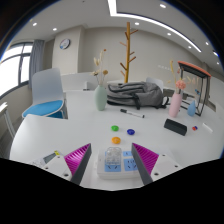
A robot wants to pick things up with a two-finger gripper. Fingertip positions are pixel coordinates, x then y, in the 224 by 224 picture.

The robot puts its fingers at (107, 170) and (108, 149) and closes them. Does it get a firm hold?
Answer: Yes

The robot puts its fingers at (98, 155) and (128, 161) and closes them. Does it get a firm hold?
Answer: Yes

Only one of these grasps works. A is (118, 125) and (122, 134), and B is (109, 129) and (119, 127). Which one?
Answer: B

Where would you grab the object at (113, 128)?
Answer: [[108, 128], [121, 129]]

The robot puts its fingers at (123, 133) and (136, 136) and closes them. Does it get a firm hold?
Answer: No

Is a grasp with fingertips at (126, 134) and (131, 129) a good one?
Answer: Yes

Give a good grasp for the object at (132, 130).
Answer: [[124, 131], [137, 134]]

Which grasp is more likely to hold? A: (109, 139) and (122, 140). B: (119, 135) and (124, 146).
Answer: A

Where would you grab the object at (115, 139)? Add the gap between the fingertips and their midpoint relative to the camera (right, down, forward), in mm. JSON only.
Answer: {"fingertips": [[108, 139], [123, 141]], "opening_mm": 49, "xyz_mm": [13, 100, 290]}

